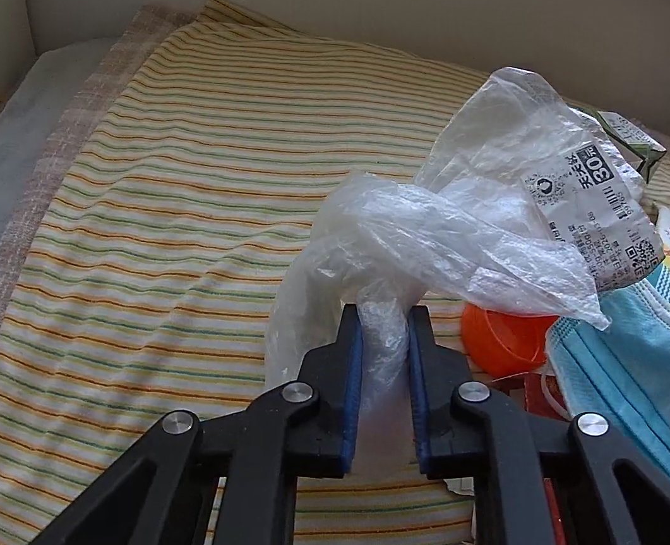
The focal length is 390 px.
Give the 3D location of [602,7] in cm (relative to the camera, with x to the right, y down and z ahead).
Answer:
(26.4, -26.0, 25.2)

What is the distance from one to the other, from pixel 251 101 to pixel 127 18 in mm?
190

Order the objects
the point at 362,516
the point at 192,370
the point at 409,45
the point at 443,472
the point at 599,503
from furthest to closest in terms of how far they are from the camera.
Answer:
the point at 409,45 → the point at 192,370 → the point at 362,516 → the point at 443,472 → the point at 599,503

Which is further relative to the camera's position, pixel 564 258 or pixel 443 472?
pixel 564 258

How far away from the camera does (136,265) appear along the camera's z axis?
0.537ft

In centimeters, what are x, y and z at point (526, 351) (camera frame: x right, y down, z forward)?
(7.3, 3.3, 13.7)

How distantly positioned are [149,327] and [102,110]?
15.6 cm

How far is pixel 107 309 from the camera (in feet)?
0.49

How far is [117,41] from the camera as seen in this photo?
0.26 metres

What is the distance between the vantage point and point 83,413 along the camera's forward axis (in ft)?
0.41

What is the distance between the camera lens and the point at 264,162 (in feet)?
0.68

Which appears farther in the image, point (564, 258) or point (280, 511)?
point (564, 258)

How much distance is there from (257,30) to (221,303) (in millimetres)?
251

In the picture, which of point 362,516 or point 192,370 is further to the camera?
point 192,370

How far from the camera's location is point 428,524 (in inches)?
4.71

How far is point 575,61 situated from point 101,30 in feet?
1.61

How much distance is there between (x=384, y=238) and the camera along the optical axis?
0.11m

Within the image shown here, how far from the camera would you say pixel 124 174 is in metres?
0.18

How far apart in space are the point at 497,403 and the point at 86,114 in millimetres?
267

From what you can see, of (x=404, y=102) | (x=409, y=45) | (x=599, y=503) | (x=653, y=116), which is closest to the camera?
(x=599, y=503)

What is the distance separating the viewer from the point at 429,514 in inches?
4.80

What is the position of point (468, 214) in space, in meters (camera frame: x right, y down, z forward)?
(0.039, -0.016, 0.107)

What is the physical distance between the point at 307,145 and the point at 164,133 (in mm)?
88
